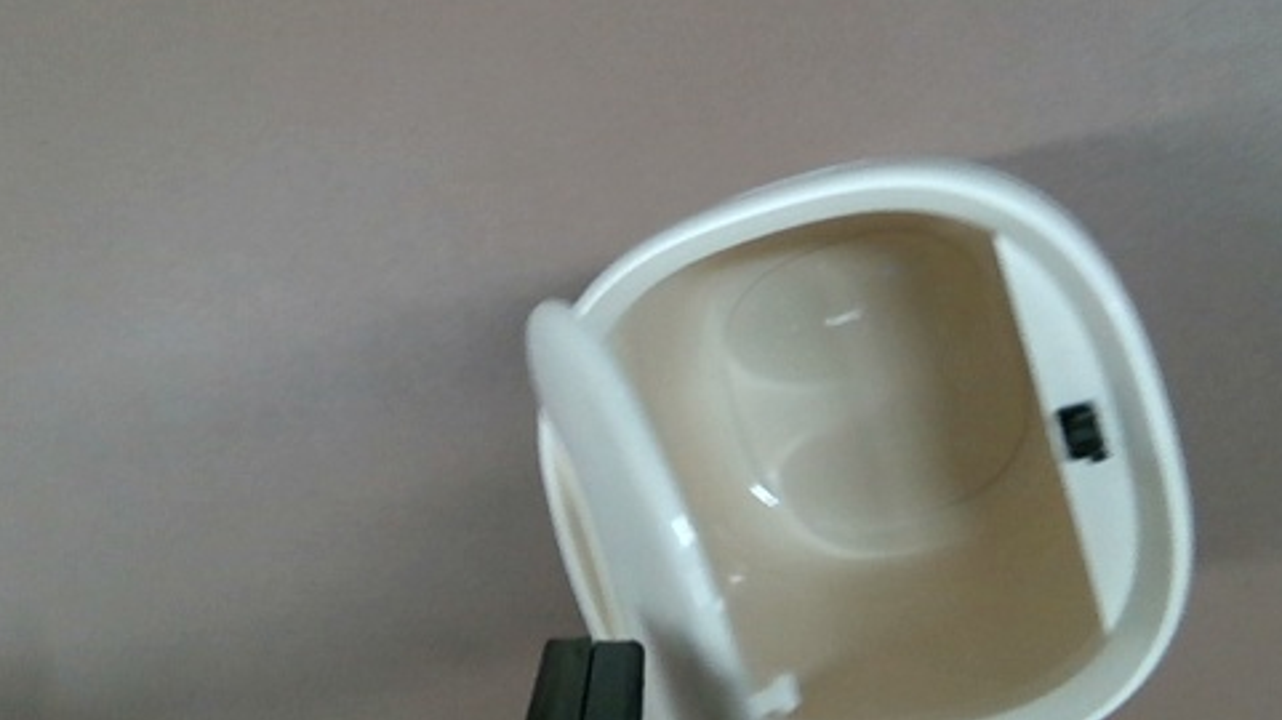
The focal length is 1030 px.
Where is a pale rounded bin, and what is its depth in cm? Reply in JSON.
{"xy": [859, 454], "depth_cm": 33.5}
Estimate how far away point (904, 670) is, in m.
0.266
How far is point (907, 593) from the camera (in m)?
0.308
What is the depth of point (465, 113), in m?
0.369
